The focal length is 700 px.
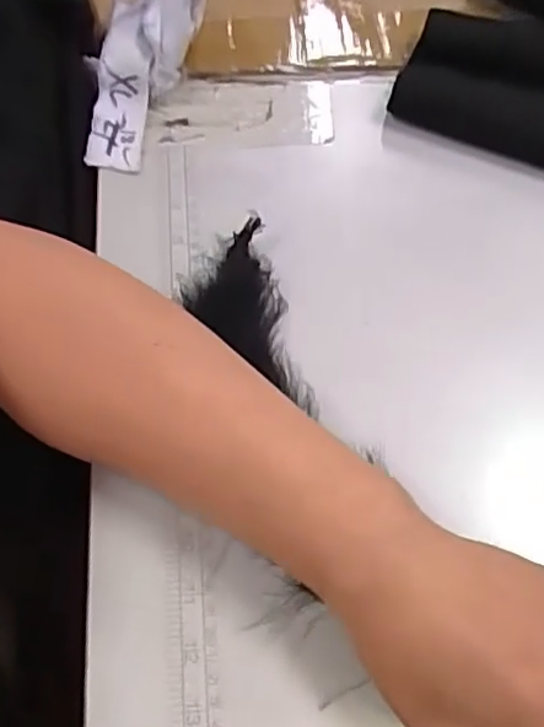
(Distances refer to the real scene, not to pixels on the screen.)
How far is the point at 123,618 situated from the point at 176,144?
293 mm

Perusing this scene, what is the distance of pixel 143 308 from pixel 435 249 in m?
0.19

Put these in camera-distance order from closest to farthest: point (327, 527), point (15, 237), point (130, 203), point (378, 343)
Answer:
1. point (327, 527)
2. point (15, 237)
3. point (378, 343)
4. point (130, 203)

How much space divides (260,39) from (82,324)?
0.29 meters

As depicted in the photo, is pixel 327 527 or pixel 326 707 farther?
pixel 326 707

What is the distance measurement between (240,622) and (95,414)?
0.378 feet

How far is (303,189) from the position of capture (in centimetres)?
44.4

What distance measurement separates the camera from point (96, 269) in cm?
33.5

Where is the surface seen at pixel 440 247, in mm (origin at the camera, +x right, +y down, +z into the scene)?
(100, -68, 424)

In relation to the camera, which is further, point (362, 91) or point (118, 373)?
point (362, 91)

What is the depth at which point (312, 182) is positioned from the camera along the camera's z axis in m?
0.45

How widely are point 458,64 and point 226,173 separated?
0.526 feet

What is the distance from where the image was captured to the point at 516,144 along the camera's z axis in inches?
18.47

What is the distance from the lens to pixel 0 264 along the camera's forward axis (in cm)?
31.6

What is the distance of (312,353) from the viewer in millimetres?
392

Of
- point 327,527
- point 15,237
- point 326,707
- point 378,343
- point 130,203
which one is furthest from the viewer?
point 130,203

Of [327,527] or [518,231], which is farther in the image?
[518,231]

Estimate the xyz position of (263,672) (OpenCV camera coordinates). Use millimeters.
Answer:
(-4, 139, 303)

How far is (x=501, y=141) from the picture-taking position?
47.0 centimetres

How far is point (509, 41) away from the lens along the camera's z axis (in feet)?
1.46

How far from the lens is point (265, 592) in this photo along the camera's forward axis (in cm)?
31.7

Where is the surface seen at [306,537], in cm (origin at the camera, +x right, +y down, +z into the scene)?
(1.3, 6.8, 26.9)

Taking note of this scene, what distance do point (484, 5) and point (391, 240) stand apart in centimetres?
20.9
